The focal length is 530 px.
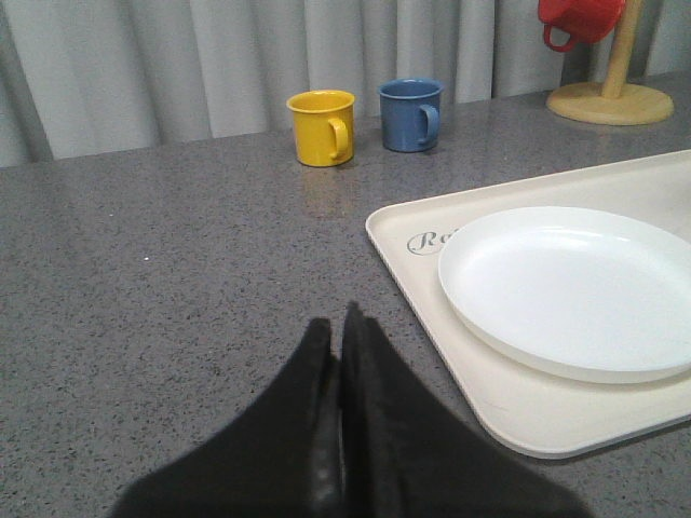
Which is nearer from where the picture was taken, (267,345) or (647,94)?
(267,345)

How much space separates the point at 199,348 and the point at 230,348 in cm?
2.2

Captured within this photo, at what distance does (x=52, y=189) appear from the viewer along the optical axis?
1.950 ft

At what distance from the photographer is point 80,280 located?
1.421 feet

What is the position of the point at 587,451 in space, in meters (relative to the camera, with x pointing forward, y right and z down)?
(0.268, 0.121, 0.109)

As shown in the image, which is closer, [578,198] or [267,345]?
[267,345]

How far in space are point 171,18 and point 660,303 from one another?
59.5cm

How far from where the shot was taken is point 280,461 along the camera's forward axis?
6.5 cm

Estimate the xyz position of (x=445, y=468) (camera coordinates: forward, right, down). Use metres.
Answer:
(0.065, 0.012, 0.028)

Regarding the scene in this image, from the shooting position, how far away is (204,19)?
63.8 cm

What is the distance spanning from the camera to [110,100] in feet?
2.165

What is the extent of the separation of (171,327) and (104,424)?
0.271ft

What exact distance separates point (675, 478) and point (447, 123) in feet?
1.712

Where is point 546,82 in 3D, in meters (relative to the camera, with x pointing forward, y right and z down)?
(0.788, 0.296, -0.225)

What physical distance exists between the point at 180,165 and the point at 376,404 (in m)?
0.599

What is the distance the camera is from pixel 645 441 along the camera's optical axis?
270mm

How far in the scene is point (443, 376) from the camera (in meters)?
0.318

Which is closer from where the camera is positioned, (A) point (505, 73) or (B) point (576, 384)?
(B) point (576, 384)

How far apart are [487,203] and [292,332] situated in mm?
237

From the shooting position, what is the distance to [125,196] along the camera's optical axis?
1.858 feet

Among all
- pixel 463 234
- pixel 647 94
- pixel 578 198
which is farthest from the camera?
pixel 647 94

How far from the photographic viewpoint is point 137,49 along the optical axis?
649mm

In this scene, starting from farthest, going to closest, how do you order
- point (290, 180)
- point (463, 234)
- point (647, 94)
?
point (647, 94) > point (290, 180) > point (463, 234)
